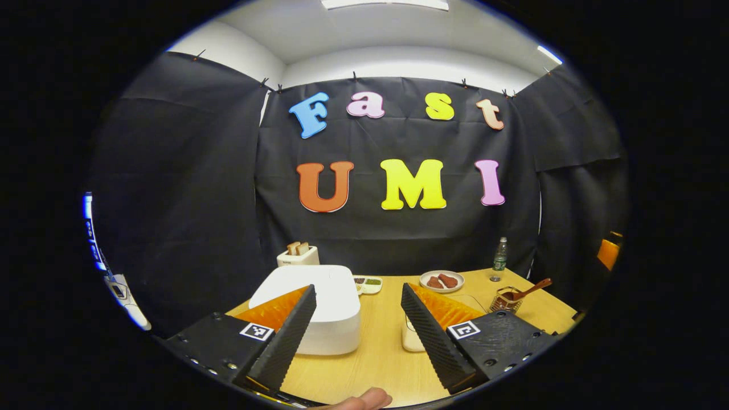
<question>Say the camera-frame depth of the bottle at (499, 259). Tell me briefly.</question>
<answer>About 23.4in from the camera.</answer>
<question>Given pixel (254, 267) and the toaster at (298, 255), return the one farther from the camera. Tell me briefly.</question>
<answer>The farther one is pixel (254, 267).</answer>
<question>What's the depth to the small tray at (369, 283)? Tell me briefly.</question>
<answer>I'd estimate 28.7in.</answer>
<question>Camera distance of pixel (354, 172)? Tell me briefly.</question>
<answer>37.9in, roughly.</answer>
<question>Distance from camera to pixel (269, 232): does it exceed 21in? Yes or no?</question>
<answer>yes</answer>
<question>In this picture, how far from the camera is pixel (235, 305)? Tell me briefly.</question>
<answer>I'd estimate 26.3in.</answer>
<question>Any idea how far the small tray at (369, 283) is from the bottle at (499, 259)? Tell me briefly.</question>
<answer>About 23.3in apart.</answer>
